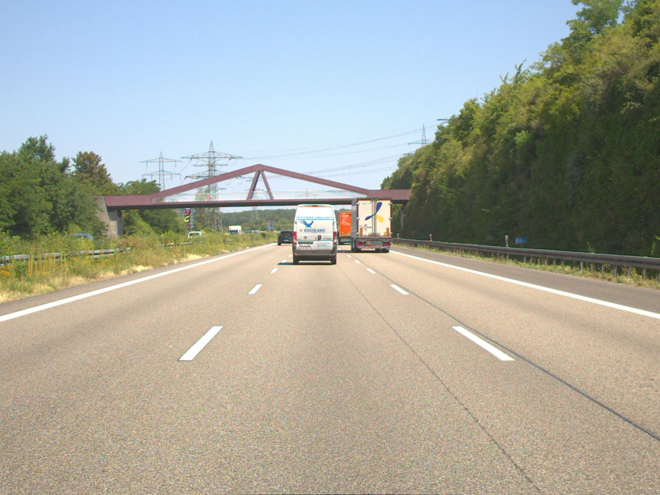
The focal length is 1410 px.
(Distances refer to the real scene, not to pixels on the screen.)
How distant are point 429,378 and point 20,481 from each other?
659 centimetres

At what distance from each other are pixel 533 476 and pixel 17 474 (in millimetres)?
3246

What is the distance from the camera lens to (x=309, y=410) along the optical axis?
1193 cm

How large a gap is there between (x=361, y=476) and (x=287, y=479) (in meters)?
0.51

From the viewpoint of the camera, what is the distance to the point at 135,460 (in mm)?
9328

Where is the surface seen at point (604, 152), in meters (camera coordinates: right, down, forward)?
(13.03, -4.46, 67.07)

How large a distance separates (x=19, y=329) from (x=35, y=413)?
9.66 m

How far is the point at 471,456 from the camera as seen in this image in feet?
31.2

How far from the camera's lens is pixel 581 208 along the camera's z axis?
7109 cm

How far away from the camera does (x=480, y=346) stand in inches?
731

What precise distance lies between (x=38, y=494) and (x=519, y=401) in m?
5.62

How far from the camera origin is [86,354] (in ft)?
56.1

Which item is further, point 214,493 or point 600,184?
point 600,184

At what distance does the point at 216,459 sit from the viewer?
372 inches

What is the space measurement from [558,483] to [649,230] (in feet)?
154

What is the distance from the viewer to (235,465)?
9.21m

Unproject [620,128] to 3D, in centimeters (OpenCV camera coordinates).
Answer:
(1314, -534, 6403)

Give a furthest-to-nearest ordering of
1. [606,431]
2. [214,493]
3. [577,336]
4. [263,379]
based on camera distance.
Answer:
1. [577,336]
2. [263,379]
3. [606,431]
4. [214,493]

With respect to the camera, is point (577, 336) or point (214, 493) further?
point (577, 336)

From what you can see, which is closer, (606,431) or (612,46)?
(606,431)

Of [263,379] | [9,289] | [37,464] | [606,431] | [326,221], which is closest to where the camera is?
[37,464]

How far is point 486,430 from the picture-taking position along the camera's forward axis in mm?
10759

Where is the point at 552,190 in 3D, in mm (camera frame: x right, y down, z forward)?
(12444, -3147, 79181)
